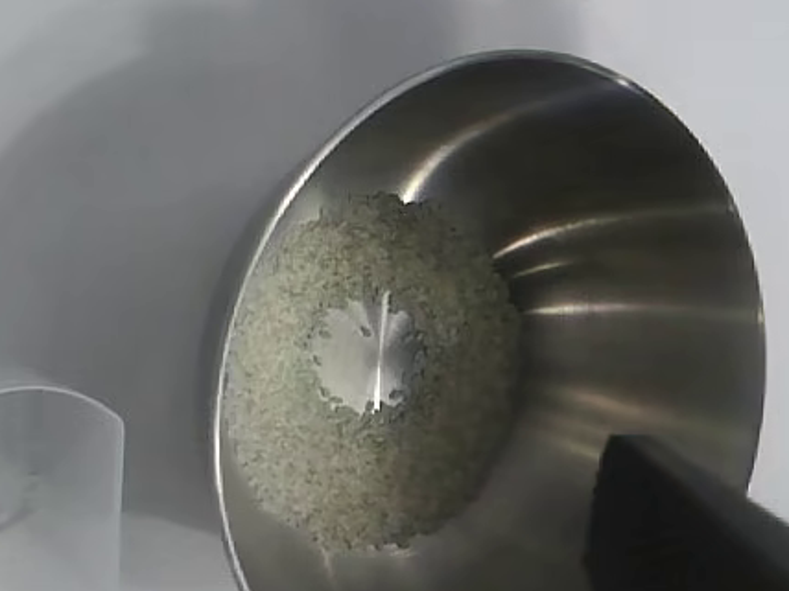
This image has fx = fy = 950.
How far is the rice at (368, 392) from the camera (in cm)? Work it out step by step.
Real size ≈ 13.8 cm
Endpoints: (343, 548), (399, 199)
Apparent size = √((399 - 343)² + (548 - 199)²) = 353 px
Depth = focal length × real size / apparent size = 950 × 13.8 / 353 = 37.1 cm
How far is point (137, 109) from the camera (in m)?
0.336
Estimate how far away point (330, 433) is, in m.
0.370
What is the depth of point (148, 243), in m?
0.340
